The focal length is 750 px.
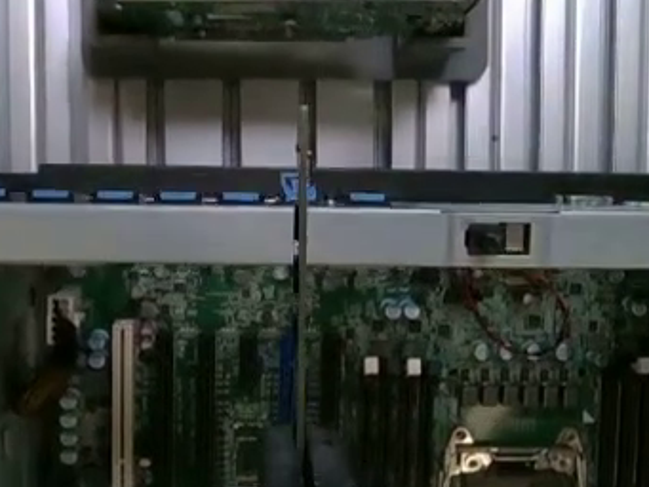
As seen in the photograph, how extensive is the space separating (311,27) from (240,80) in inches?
2.20

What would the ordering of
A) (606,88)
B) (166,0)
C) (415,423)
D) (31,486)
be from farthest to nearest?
(606,88) → (415,423) → (31,486) → (166,0)

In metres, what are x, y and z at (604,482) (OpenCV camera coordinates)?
(0.142, 0.122, 0.402)

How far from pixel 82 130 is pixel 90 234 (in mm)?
180

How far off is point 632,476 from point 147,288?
26.6cm

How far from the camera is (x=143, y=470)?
36.5 cm

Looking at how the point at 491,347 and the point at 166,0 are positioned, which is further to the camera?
the point at 491,347

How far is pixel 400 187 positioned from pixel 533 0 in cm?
12.5

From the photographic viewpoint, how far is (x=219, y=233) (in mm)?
217

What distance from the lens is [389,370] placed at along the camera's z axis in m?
0.37

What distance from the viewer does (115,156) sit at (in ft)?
1.24

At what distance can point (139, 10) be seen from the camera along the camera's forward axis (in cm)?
31.1

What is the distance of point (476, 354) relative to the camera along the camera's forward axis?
1.249 feet

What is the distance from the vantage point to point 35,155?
0.37 m

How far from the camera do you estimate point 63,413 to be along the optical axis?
1.181ft

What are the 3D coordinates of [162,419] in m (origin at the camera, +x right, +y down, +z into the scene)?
(-0.081, 0.088, 0.367)

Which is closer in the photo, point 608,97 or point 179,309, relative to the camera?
point 179,309
